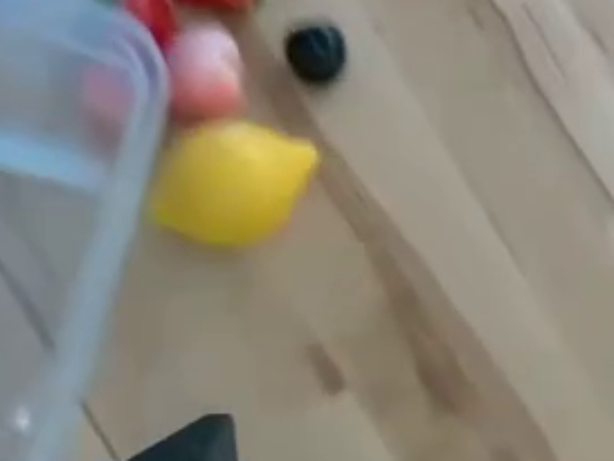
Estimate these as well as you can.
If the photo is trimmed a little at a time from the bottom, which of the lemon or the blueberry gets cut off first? the lemon
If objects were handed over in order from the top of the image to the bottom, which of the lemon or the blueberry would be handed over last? the lemon
